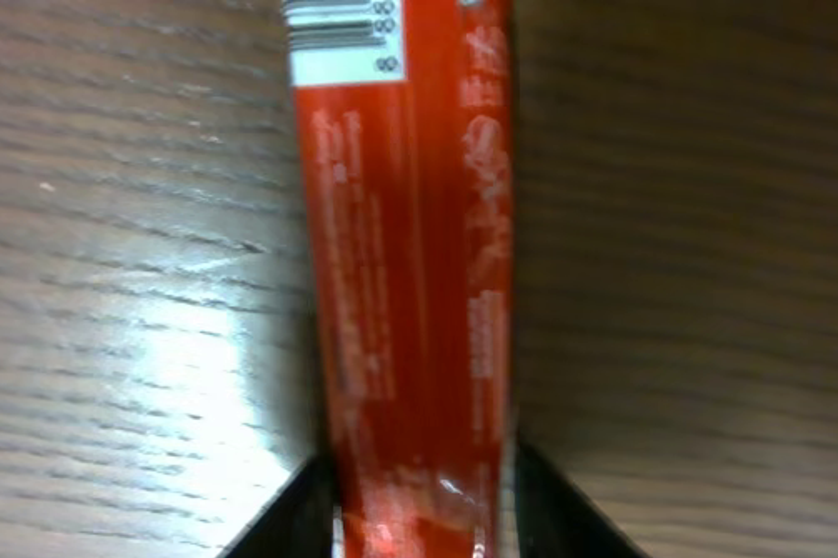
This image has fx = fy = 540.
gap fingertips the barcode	0.072 metres.
